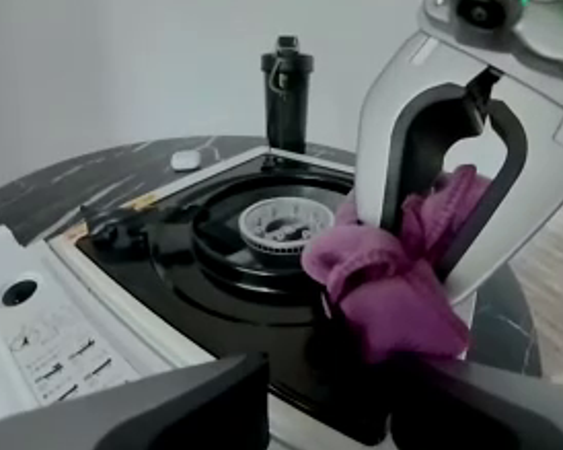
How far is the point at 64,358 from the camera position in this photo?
4.79 inches

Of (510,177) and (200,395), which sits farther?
(510,177)

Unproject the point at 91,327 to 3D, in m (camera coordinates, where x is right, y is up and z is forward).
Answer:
(-0.092, -0.049, 0.138)

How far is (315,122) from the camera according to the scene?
103.1 centimetres

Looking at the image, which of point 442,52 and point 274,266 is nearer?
point 442,52

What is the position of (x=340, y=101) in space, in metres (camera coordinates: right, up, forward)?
(0.199, 0.434, 1.019)

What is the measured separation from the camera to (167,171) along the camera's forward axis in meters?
0.525

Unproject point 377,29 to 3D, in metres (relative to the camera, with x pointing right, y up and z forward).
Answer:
(0.312, 0.672, 0.908)

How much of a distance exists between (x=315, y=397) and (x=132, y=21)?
0.940 meters

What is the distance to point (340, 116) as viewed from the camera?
1.049 metres

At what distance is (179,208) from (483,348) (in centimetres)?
26.5

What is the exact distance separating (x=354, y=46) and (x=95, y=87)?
80.7cm

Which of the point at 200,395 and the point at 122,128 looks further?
the point at 122,128

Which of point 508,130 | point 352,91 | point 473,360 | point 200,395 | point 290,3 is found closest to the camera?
point 200,395

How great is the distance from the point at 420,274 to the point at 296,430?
0.071 m

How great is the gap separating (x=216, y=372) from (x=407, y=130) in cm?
11.9

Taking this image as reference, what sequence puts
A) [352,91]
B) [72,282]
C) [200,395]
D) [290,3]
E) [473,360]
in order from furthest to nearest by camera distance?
[352,91] → [290,3] → [473,360] → [72,282] → [200,395]

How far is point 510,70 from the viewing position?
9.0cm

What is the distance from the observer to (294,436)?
98mm

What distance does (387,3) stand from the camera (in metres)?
0.862

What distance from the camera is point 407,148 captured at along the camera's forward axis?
12.9 cm

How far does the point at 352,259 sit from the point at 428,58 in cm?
9.3

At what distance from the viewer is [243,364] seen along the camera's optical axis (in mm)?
93
